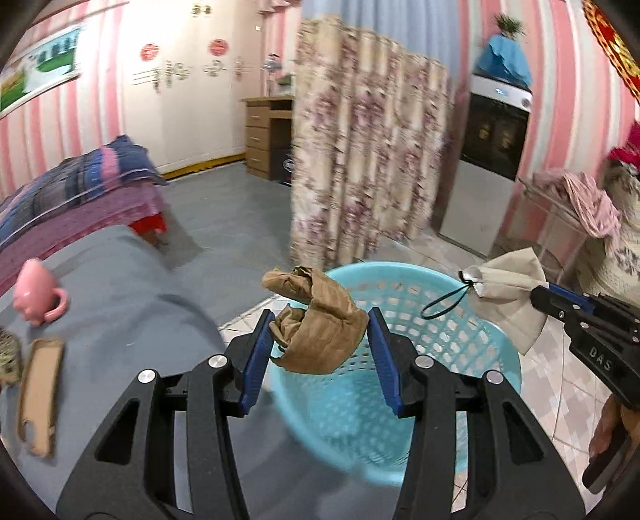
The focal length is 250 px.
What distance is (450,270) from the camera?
113.8 centimetres

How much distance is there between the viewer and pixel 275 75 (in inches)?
78.57

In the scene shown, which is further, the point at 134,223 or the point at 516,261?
the point at 134,223

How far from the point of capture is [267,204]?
166.1 centimetres

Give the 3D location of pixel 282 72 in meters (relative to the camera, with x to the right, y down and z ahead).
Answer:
(-0.373, -1.812, 1.949)

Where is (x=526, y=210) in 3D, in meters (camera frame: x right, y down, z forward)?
(1.312, -0.279, 1.141)

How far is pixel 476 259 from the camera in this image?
1.24m

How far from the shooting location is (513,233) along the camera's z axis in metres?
1.28

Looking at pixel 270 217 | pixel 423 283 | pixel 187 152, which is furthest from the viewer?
pixel 187 152

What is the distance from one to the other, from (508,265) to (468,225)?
1294mm

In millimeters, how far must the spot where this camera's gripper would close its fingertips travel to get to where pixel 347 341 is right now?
25

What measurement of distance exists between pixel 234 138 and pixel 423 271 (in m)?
2.76

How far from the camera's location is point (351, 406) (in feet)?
1.16

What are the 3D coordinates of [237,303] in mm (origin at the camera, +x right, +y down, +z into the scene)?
(-318, 186, 907)

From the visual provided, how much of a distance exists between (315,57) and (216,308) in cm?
91.9

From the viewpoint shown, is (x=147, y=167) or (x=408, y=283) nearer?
(x=408, y=283)

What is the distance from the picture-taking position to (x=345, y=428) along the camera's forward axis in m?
0.32

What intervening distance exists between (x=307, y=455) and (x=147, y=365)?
160mm

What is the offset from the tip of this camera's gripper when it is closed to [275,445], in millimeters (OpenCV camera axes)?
(-31, 101, 5)

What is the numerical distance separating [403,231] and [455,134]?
80.5 cm

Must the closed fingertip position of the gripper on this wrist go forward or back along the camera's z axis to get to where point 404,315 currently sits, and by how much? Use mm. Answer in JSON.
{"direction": "forward", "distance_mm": 195}

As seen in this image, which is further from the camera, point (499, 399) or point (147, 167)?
point (147, 167)

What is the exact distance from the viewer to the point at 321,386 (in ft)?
1.17

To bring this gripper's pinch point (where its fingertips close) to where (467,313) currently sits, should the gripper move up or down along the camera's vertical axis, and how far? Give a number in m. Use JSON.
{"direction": "down", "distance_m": 0.037}

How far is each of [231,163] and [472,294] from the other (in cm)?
279.6

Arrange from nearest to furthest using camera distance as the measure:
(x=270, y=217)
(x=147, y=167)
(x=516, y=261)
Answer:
(x=516, y=261), (x=147, y=167), (x=270, y=217)

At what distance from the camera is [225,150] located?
8.045 feet
